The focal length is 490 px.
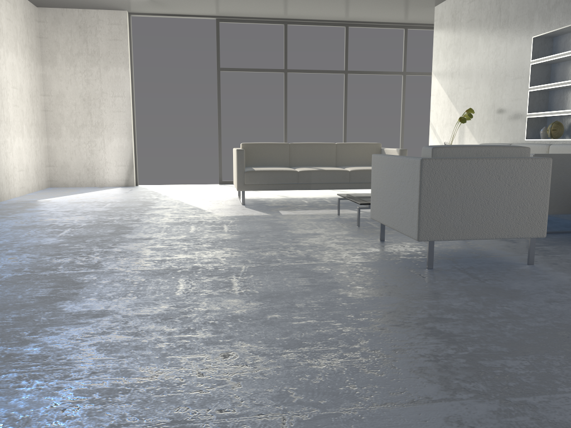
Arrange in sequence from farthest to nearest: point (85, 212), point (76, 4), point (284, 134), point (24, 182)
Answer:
1. point (284, 134)
2. point (76, 4)
3. point (24, 182)
4. point (85, 212)

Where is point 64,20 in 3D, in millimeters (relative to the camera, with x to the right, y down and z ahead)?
(-3080, -2706, 6906)

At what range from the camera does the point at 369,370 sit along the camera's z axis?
1.49 meters

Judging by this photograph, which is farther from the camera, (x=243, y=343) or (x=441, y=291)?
(x=441, y=291)

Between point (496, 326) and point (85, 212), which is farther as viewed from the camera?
point (85, 212)

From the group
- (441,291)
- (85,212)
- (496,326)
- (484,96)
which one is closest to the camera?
(496,326)

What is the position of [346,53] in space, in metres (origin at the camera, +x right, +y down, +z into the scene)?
(0.94, -2.51, 7.71)

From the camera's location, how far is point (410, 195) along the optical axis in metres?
2.69

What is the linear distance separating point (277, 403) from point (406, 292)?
3.68 ft

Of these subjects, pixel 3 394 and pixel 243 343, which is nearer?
pixel 3 394

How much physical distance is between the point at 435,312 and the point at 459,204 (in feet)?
2.71

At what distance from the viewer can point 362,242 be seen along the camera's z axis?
334cm

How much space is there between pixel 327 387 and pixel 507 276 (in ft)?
4.99

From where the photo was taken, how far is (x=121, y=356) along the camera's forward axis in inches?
62.3

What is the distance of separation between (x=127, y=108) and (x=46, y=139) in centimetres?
123

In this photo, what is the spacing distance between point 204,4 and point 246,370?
6.22 meters

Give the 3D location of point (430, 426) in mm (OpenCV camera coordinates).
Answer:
(351, 515, 1196)

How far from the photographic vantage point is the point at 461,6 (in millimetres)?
6066

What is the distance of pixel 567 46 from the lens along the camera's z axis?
15.1 ft

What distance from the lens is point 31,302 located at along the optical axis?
6.92ft

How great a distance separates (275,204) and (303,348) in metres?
3.70

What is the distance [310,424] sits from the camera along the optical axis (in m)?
1.21

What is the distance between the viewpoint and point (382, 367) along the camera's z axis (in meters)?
1.51
